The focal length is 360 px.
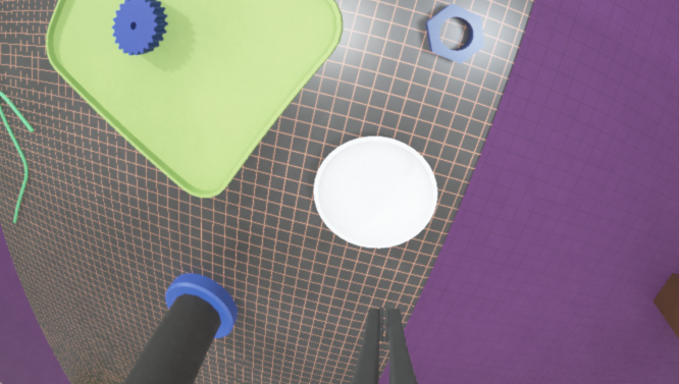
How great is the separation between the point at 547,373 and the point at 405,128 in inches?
59.87

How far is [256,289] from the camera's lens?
1.259 ft

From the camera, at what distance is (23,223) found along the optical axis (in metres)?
0.41

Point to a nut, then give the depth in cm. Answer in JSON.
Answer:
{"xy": [472, 34], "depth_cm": 23.0}

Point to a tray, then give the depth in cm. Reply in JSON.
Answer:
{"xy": [202, 60], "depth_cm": 27.9}

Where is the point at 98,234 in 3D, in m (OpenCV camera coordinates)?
(-0.307, 0.051, 0.390)

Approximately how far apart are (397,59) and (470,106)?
6.9cm

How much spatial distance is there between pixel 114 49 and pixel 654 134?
123.3cm

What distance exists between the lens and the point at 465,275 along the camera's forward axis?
106.4 centimetres

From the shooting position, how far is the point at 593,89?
29.97 inches

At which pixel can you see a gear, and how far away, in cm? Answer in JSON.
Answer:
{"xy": [140, 24], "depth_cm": 25.4}

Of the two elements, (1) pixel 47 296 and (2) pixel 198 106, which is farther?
(1) pixel 47 296

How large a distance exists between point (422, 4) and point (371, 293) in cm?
27.6

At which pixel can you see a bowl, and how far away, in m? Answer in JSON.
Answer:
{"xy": [375, 192], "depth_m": 0.309}

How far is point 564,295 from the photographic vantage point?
1.05 m

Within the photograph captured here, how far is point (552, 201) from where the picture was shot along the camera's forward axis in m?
0.92

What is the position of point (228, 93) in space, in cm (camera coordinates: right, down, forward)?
(-9.4, -8.3, 28.9)

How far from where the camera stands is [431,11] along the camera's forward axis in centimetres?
24.2

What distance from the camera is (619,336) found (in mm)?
1115
